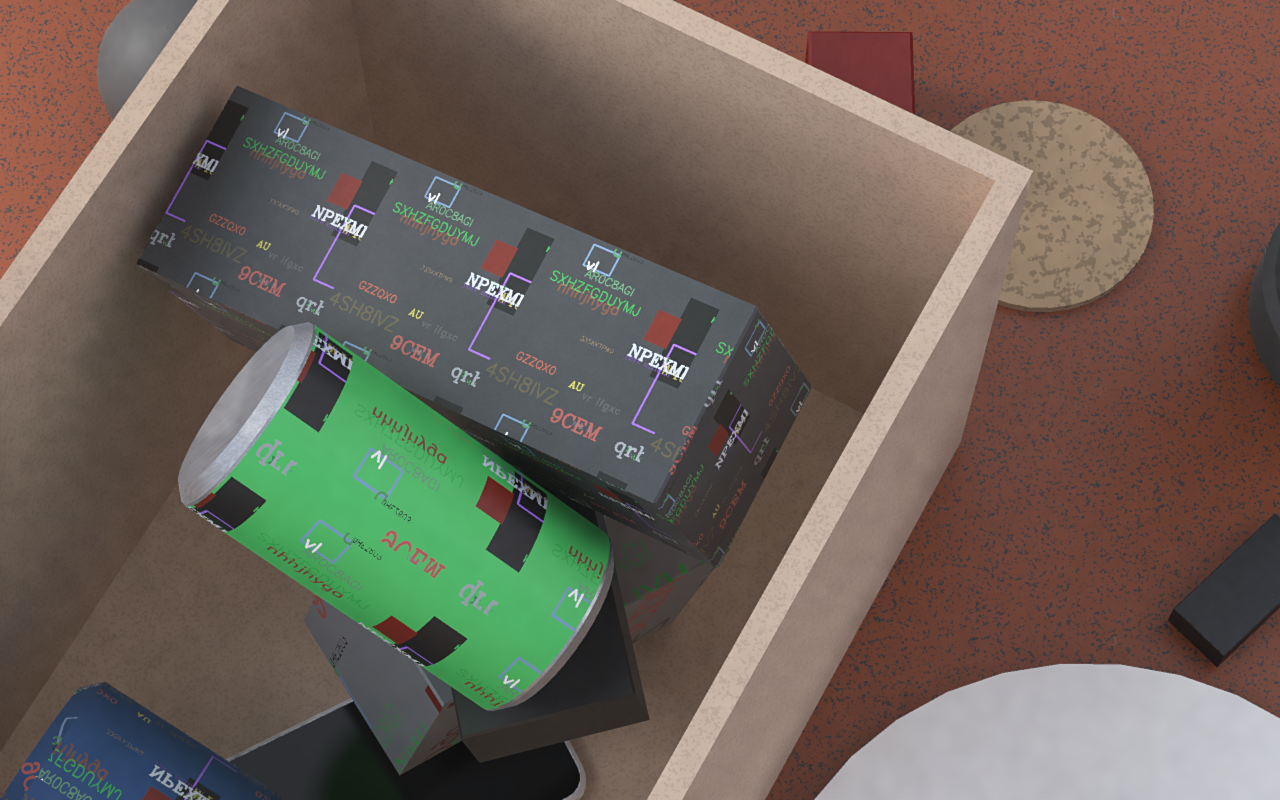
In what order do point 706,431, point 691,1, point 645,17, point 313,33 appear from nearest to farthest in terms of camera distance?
1. point 706,431
2. point 645,17
3. point 313,33
4. point 691,1

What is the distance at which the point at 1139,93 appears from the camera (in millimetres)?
1150

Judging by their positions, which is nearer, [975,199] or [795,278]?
[975,199]

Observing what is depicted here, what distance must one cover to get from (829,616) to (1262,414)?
239 millimetres

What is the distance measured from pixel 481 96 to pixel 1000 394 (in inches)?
9.22

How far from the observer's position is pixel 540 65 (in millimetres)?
979

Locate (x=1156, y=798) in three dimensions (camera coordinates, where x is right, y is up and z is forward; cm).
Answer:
(18.6, -14.3, 102.9)

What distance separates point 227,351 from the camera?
3.491 feet

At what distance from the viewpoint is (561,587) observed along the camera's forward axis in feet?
2.809

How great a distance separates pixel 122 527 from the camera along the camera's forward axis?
1048 millimetres

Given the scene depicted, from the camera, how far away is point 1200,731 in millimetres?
1032

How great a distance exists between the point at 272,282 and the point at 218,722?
0.214 meters

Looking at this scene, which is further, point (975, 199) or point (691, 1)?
point (691, 1)

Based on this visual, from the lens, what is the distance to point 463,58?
100.6cm

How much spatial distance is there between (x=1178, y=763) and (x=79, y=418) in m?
0.407

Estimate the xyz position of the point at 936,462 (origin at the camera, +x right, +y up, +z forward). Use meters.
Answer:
(0.108, -0.023, 1.040)

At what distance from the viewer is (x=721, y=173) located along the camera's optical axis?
0.979m
